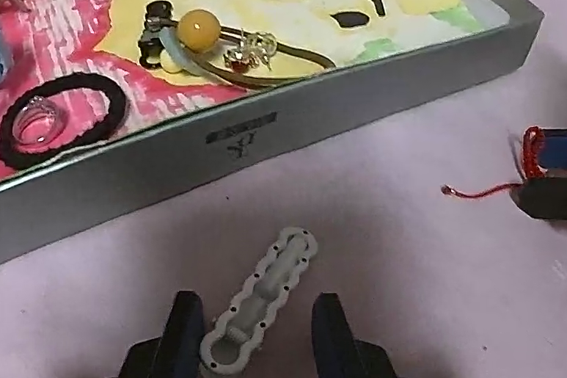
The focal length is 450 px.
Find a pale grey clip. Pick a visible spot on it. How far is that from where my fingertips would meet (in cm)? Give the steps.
Where the fingertips would meet: at (256, 310), depth ≈ 13.1 cm
Pale grey clip: at (261, 306), depth ≈ 12.5 cm
Ahead = object depth - fingertip depth = 12.5 - 13.1 = -0.6 cm
Right of the fingertips ≈ 0.1 cm
Down from the fingertips ≈ -0.3 cm
Total distance = sqrt(ahead^2 + right^2 + down^2) = sqrt((-0.6)^2 + 0.1^2 + (-0.3)^2) = 0.7 cm
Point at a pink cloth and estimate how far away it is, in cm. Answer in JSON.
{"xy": [411, 136], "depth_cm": 17.6}
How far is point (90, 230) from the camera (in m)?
0.14
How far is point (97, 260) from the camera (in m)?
0.13
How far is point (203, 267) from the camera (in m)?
0.14
